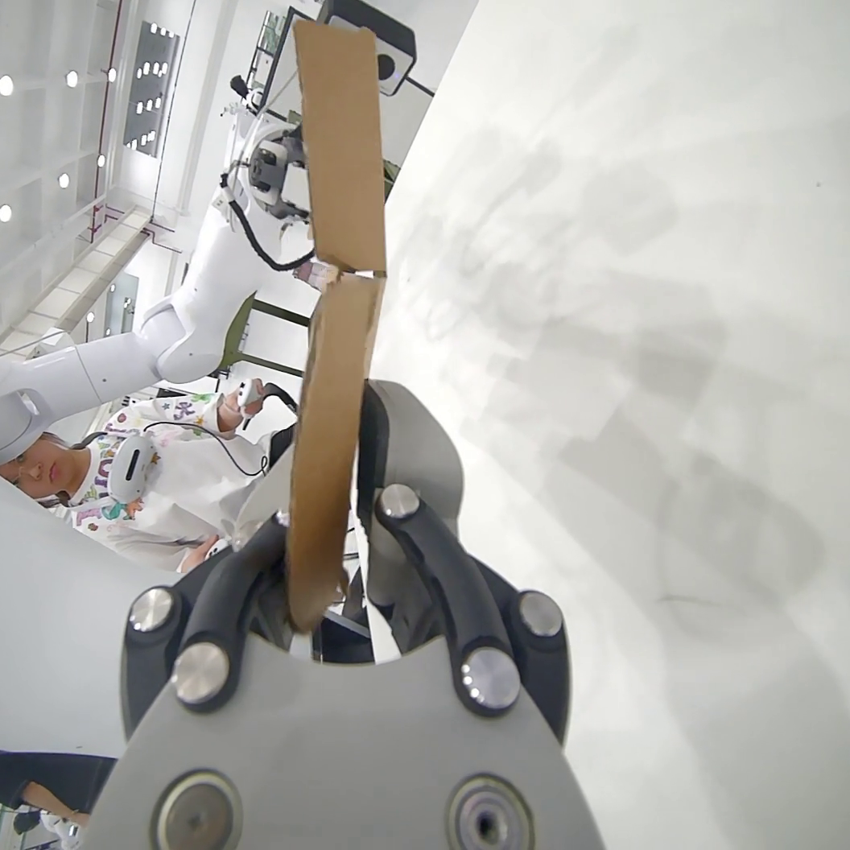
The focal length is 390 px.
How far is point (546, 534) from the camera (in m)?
0.236
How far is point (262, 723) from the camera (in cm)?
5.1
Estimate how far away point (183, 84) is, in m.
4.490
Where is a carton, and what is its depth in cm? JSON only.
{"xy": [336, 241], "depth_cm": 8.7}
